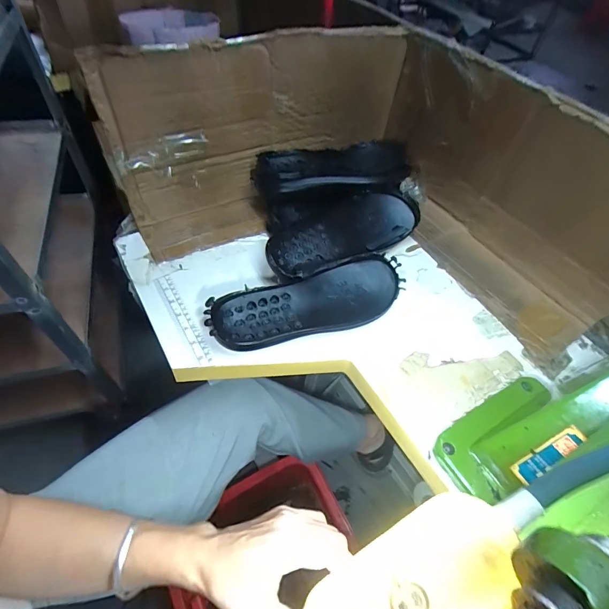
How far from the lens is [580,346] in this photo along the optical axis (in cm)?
53.7

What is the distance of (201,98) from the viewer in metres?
0.553

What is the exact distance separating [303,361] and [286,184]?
0.301m

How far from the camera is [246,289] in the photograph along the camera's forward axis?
0.496 meters

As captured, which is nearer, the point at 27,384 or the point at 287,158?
the point at 287,158

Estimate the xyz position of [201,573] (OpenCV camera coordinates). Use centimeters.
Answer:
(-8.0, 20.8, 28.1)

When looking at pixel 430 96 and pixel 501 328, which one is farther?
pixel 430 96

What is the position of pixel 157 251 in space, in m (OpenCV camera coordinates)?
(-0.237, -0.085, 0.587)

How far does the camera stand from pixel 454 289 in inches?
23.14

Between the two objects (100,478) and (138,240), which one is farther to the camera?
(138,240)

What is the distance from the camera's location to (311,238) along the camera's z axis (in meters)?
0.566

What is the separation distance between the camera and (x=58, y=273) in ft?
3.349

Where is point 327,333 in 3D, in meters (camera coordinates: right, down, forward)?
(0.031, 0.039, 0.490)

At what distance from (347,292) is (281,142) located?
31.8cm

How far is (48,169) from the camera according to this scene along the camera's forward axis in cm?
104.3

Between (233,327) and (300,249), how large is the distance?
0.538 ft

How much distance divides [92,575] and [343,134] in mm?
696

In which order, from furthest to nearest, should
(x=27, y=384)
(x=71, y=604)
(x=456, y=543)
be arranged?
(x=27, y=384) > (x=71, y=604) > (x=456, y=543)

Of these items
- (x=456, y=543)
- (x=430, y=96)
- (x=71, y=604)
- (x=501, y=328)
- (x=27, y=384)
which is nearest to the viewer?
(x=456, y=543)

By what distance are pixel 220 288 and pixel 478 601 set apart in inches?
19.21

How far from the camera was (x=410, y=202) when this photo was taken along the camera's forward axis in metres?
0.623

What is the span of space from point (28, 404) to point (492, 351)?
3.711 ft

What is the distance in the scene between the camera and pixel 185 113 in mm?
549
